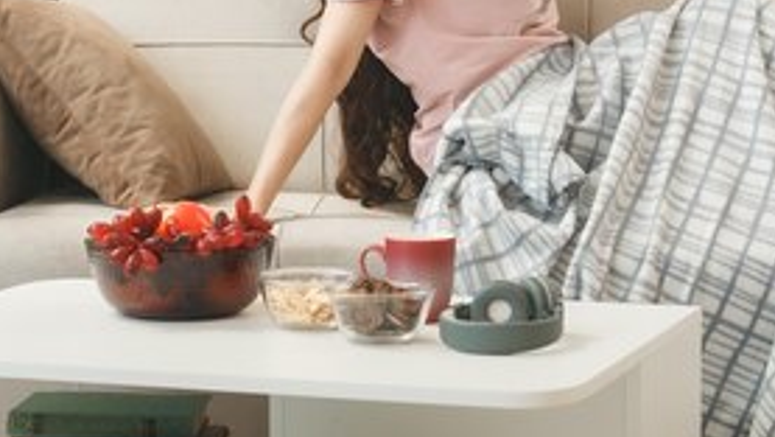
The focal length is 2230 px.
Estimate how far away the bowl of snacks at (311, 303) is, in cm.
219.5
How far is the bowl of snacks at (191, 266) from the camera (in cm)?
223.2
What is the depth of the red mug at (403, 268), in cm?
220.1
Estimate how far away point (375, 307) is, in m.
2.11
